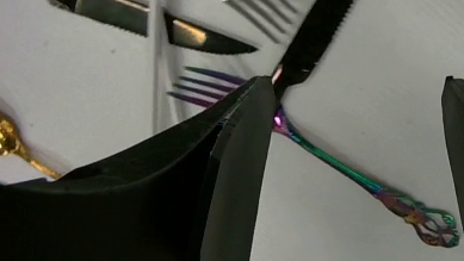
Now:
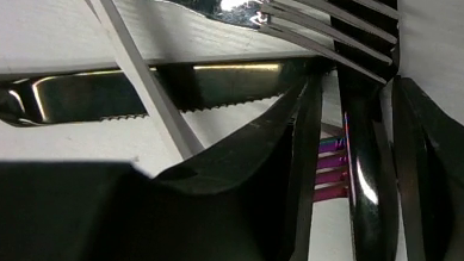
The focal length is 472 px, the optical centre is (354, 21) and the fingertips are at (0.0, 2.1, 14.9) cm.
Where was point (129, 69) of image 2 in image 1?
[151, 5]
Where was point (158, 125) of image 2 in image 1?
[148, 45]
